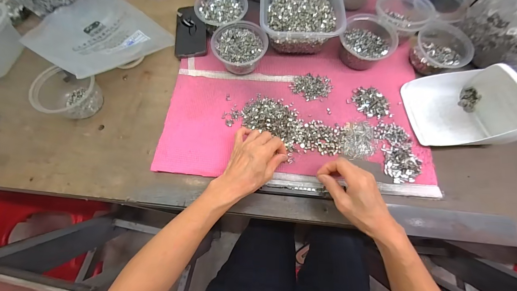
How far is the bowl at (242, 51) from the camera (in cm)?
47.8
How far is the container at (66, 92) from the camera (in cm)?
44.4
